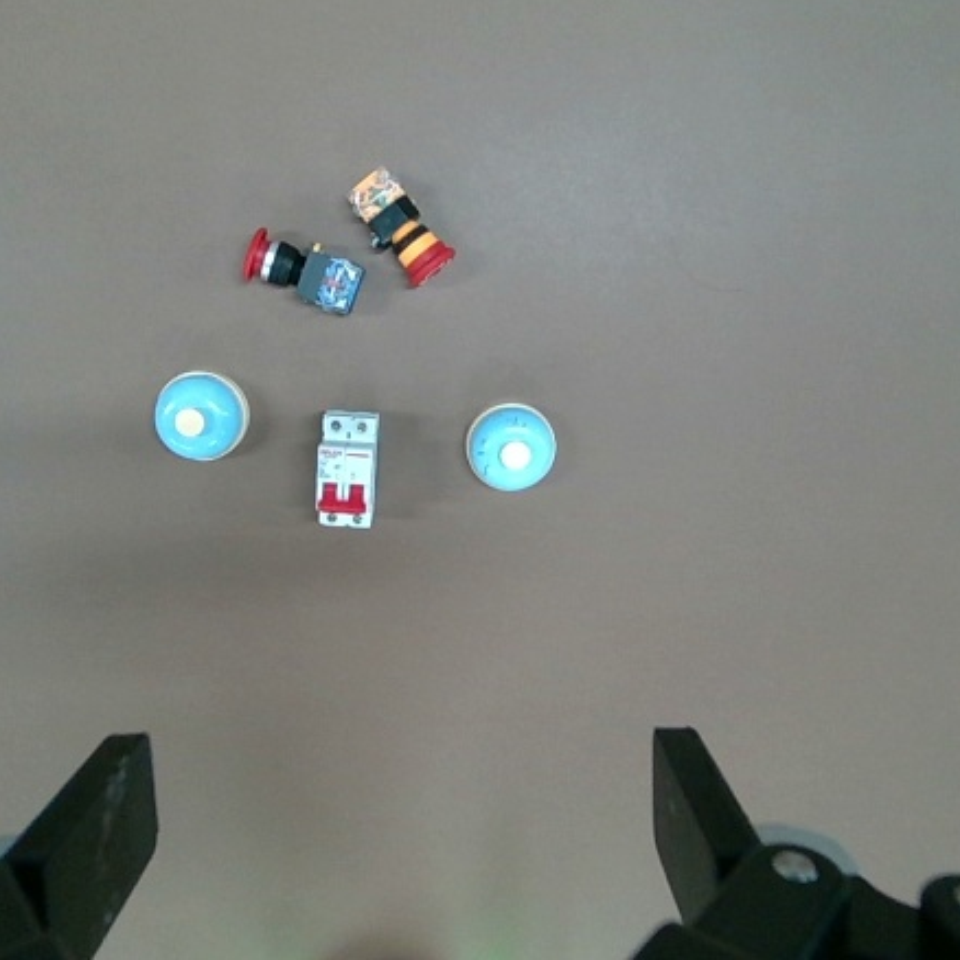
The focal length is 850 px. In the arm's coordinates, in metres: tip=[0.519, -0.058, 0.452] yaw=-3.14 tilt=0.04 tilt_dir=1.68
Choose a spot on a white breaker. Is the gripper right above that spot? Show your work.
White breaker: pixel (349, 432)
Going straight down, the gripper lands at: (434, 418)
Error right in the image ≈ -0.057 m
Error up in the image ≈ -0.003 m
Image right, in the arm's axes = (cos(yaw), sin(yaw)) = (cos(-3.14), sin(-3.14)) = (-1.000, -0.002)
Image up, in the arm's axes = (-sin(yaw), cos(yaw)) = (0.002, -1.000)
Move = error right × image right + error up × image up = -0.057 × (-1.000, -0.002) + (-0.003) × (0.002, -1.000) = (0.057, 0.003) m
Goal = tip + move = (0.519, -0.058) + (0.057, 0.003) = (0.576, -0.055) m
Distance to move = √(0.057² + 0.003²) = 0.057 m
Lined up (within 0.02 m)? 0.057 ≥ 0.02, so no
